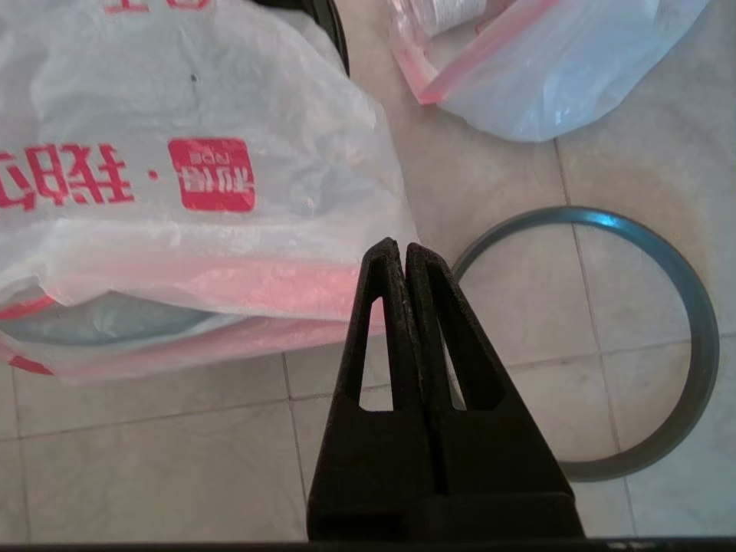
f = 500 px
Prompt: Next: the surface at (136, 251) or the surface at (641, 124), which is closer to the camera? Tell me briefly.
Response: The surface at (136, 251), I think.

Prompt: Next: the surface at (567, 24) or the surface at (112, 412), which is closer to the camera? Tell me briefly.
Response: The surface at (567, 24), I think.

Prompt: Give me the direct distance from the surface at (697, 442) to the surface at (112, 412). No need to be exact. Tell me briefly.
Response: I'd say 58 cm.

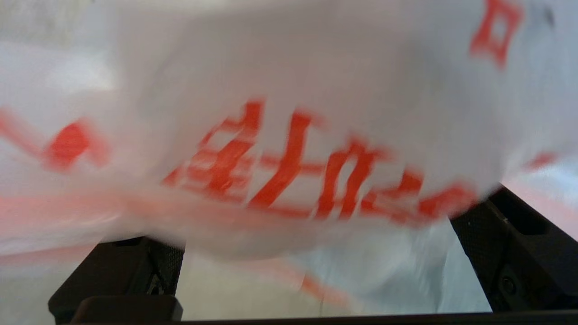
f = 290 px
Prompt: Give me the direct distance from the surface at (278, 293) to the surface at (236, 272). No need to be exact. Tell me briefly.
Response: I'd say 8 cm.

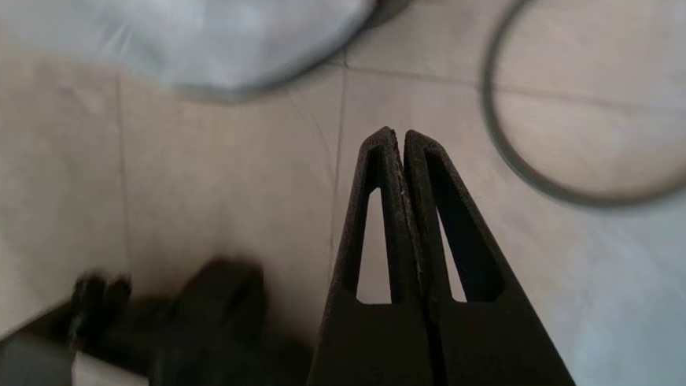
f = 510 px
Prompt: Give me the direct distance from the surface at (341, 175) to the surface at (386, 35). No need to be exact. Tell me briefly.
Response: I'd say 17 cm.

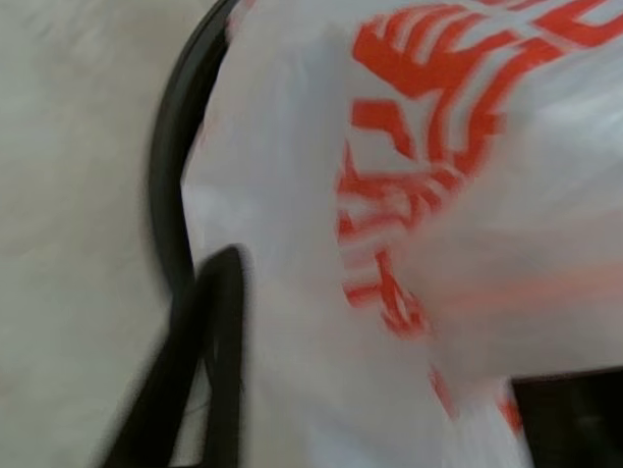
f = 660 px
Prompt: Give me the direct distance from the surface at (152, 32) to the surface at (134, 143). No need to be exact. Tell me briefly.
Response: I'd say 9 cm.

